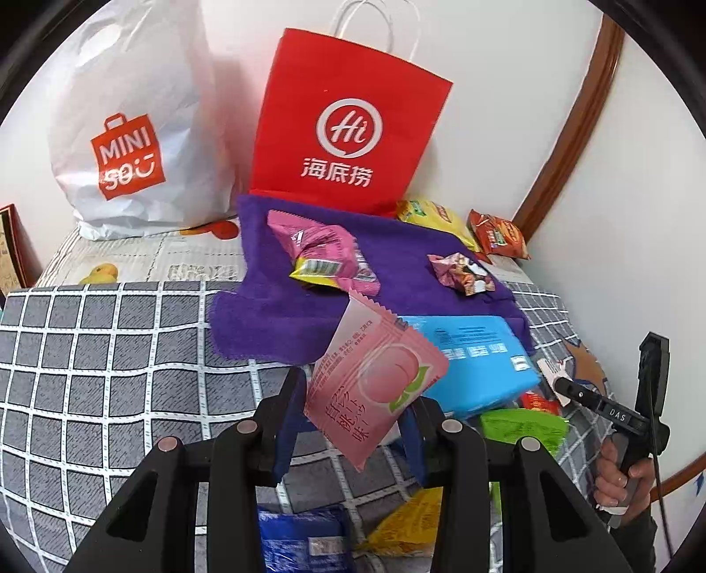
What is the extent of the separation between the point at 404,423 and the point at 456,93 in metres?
0.535

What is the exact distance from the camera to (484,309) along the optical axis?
34.5 centimetres

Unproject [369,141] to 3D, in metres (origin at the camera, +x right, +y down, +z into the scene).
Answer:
(0.027, -0.217, 0.308)

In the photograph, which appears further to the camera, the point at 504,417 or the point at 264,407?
the point at 504,417

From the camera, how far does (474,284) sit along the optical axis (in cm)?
31.2

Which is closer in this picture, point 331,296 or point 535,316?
point 331,296

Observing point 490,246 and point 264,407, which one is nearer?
point 264,407

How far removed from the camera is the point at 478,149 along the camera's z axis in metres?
0.457

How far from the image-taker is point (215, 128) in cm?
24.1

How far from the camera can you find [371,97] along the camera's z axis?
0.261 metres

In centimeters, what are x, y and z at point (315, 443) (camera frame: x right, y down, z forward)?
(-2.3, 9.5, 17.1)

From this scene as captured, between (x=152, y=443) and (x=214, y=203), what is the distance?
0.289 metres

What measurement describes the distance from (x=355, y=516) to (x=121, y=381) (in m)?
0.194

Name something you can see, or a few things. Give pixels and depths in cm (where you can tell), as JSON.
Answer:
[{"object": "white Miniso plastic bag", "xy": [133, 132]}, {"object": "grey checked bedspread", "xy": [110, 375]}, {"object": "yellow chip bag", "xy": [435, 218], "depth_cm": 45.5}, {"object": "purple towel", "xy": [274, 309], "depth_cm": 19.7}, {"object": "red paper bag", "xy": [349, 128], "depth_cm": 29.0}, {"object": "orange-red chip bag", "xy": [499, 232], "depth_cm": 55.2}]

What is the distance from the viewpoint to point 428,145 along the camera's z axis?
0.433m

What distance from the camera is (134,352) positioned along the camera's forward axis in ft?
0.542

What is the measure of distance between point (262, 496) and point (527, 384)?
0.230 m

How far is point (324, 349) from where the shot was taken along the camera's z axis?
8.43 inches
